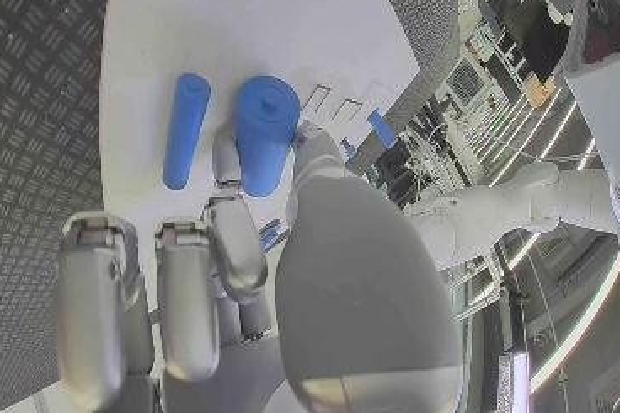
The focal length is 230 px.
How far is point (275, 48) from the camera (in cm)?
10.6
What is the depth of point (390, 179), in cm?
157.1
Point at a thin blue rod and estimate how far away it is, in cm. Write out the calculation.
Location: (186, 128)
Edges: (176, 188), (195, 75)
Apparent span = sqrt((195 - 176)^2 + (188 - 75)^2) = 115 px
True span: about 4.7 cm
Distance = focal length * true span / apparent span = 230 * 4.7 / 115 = 9.4 cm
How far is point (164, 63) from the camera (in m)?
0.07
